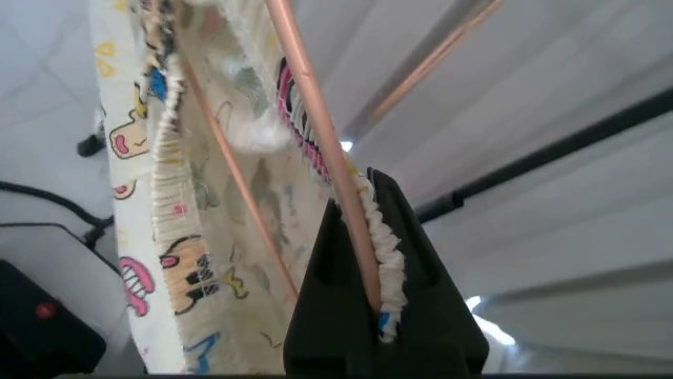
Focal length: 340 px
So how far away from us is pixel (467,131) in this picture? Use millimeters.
915 millimeters.
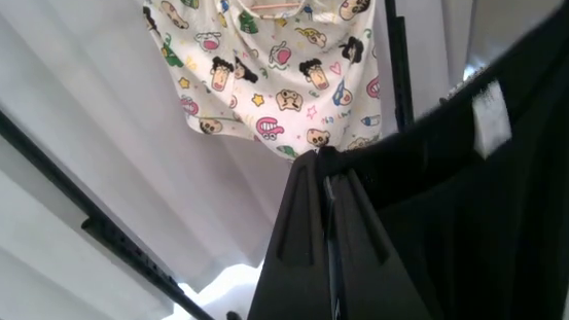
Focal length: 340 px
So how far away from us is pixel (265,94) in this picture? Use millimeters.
636 millimeters.
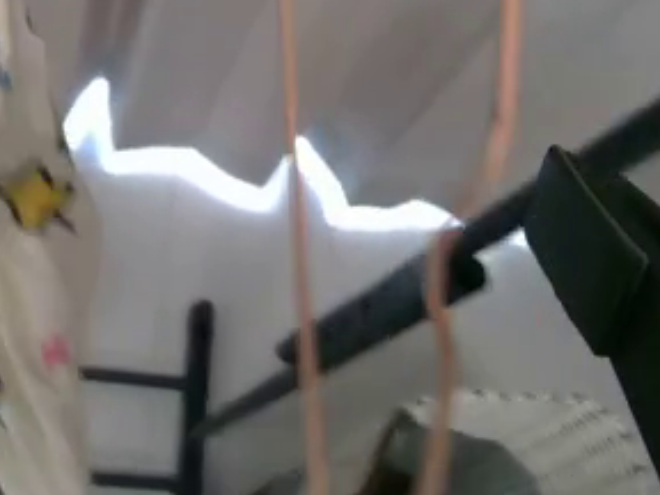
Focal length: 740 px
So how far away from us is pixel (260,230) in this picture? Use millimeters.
1194 millimeters.
